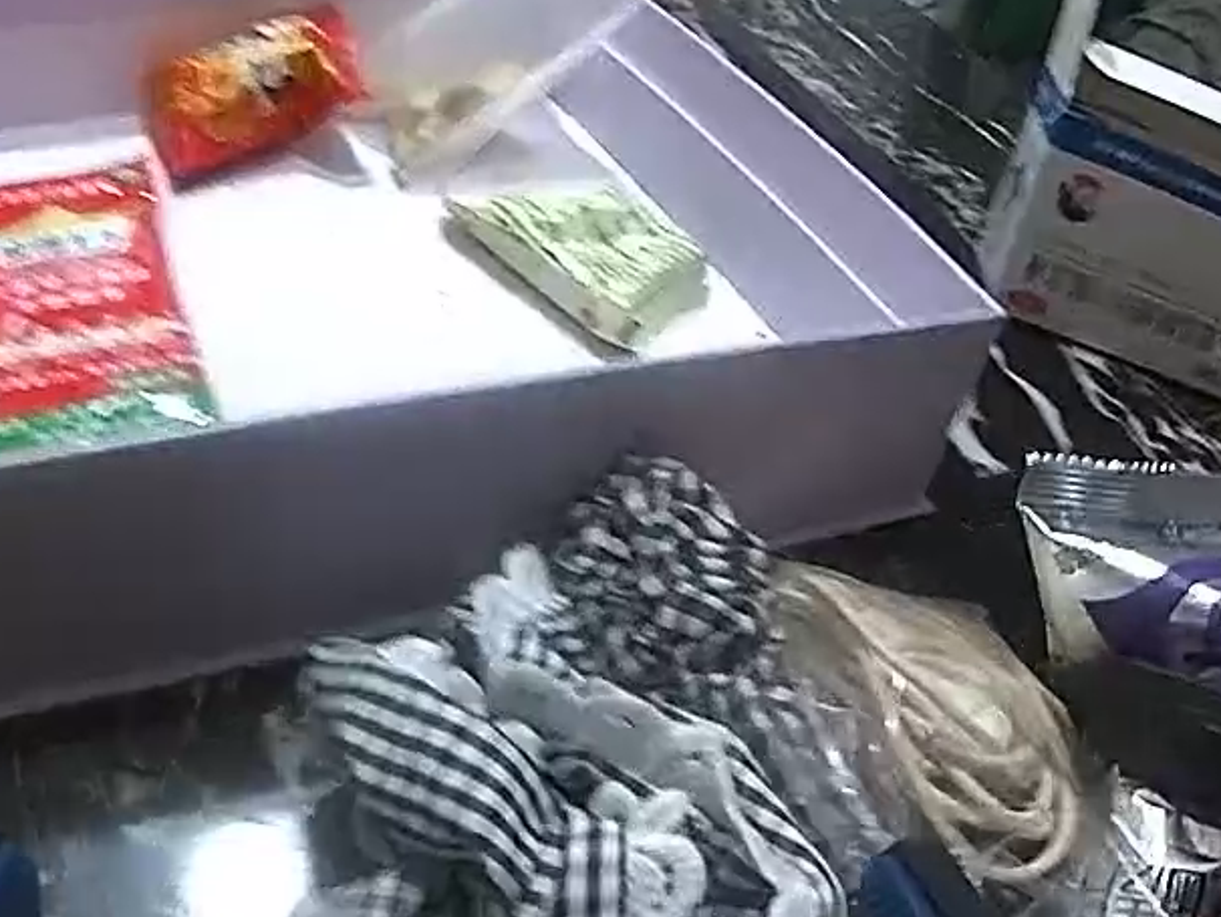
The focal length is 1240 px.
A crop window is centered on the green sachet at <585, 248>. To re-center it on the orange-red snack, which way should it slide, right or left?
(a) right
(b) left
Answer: (b)
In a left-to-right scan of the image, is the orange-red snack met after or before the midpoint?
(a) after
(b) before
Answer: (b)
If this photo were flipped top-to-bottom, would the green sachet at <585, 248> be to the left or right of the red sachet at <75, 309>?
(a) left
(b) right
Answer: (b)
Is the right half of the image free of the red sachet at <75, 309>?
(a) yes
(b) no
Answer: (a)
